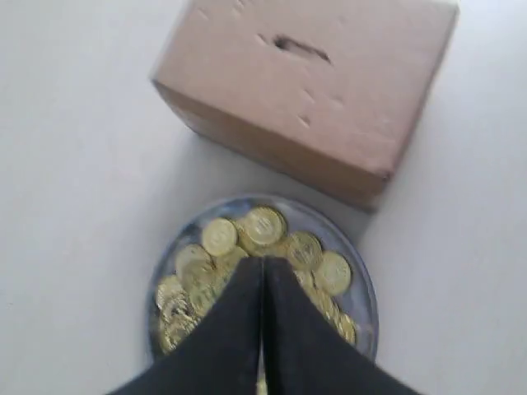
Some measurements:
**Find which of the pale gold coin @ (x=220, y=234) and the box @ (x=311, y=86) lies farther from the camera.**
The pale gold coin.

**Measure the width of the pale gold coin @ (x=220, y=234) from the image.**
About 3.4 centimetres.

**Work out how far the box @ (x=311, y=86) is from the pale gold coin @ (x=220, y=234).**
About 16.5 centimetres.

